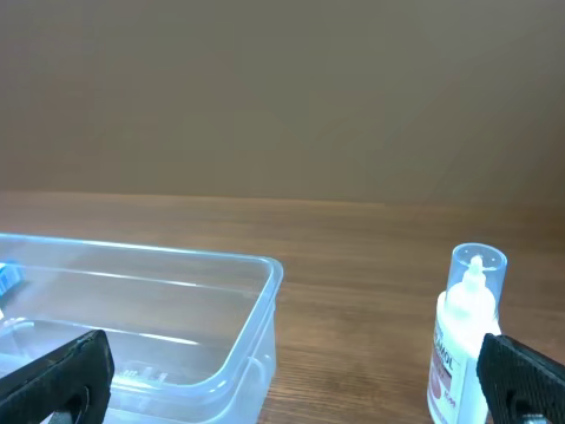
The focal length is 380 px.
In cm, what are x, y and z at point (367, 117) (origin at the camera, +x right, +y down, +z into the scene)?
(12.7, -14.0, 56.2)

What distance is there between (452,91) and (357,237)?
0.244 meters

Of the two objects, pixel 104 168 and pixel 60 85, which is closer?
pixel 60 85

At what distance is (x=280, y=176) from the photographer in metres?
0.639

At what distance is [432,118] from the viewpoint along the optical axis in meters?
0.541

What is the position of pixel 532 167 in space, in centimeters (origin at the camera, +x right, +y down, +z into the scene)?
(36.8, -6.6, 53.7)

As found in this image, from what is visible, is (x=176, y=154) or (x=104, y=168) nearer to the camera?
(x=176, y=154)

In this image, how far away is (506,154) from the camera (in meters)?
0.538

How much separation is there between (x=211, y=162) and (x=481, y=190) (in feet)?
1.437

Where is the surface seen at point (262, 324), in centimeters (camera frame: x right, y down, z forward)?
(-1.2, 6.9, 23.8)

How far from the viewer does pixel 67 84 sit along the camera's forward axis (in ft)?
2.145

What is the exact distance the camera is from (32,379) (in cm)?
7.0

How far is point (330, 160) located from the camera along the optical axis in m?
0.605

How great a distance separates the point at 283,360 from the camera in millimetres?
335

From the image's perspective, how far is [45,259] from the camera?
36.0 cm

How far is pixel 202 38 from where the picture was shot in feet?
1.860

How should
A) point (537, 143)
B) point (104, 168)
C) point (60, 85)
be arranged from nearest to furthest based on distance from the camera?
1. point (537, 143)
2. point (60, 85)
3. point (104, 168)

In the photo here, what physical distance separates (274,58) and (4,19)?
0.442 meters

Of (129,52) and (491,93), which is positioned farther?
(129,52)

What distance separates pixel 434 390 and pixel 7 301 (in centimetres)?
39.5

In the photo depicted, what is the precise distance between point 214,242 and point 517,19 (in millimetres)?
491

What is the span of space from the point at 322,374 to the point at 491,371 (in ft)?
0.822

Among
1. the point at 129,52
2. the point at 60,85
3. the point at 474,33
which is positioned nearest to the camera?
the point at 474,33
